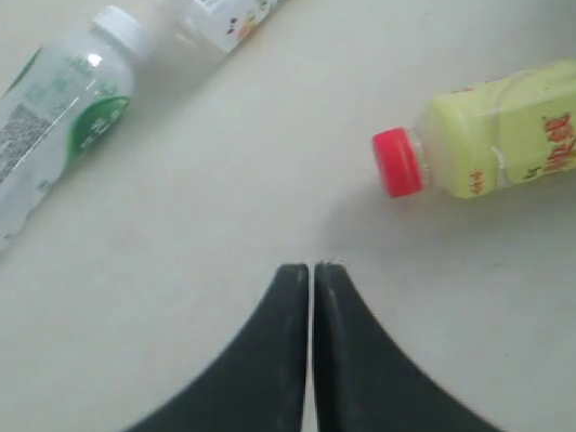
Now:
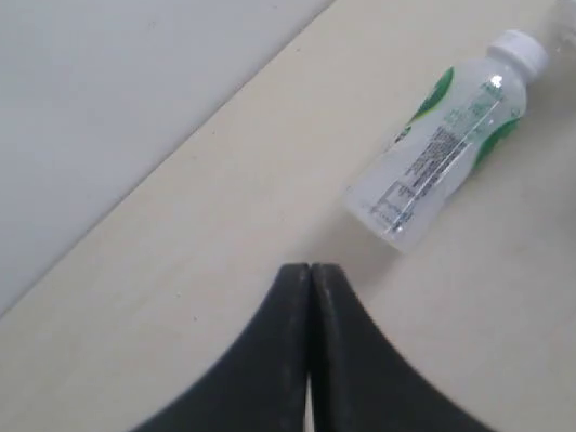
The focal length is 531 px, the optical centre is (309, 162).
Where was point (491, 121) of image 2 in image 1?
[78, 98]
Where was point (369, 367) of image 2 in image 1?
on the gripper
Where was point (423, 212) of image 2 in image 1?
[6, 203]
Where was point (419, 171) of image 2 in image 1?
out of view
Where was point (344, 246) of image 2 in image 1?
out of view
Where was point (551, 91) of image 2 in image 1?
[171, 73]
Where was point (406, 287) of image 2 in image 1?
[9, 294]
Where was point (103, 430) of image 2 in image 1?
out of view
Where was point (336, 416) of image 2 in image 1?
on the gripper
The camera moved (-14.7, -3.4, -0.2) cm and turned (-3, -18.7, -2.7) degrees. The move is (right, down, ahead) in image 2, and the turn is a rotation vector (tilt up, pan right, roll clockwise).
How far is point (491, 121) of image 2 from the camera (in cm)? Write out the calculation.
Same point in image 1: (78, 98)
Lens distortion: small
Without the rotation = (78, 98) rotated by (3, 18.7, 2.7) degrees = (267, 69)
Shift in x = 267 - 491 = -224 px
Pixels from centre = 267 - 309 = -42 px
Depth = (focal length × move right - pixels from centre × move ahead) / shift = (531 × (-14.7) - (-42) × (-0.2)) / (-224) = (-7805.7 - 8.4) / (-224) = -7814.1 / (-224) = 34.9 cm
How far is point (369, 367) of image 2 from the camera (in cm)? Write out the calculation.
Same point in image 1: it moves with the camera, so can't triangulate
Depth by eye ≈ 7.7 cm
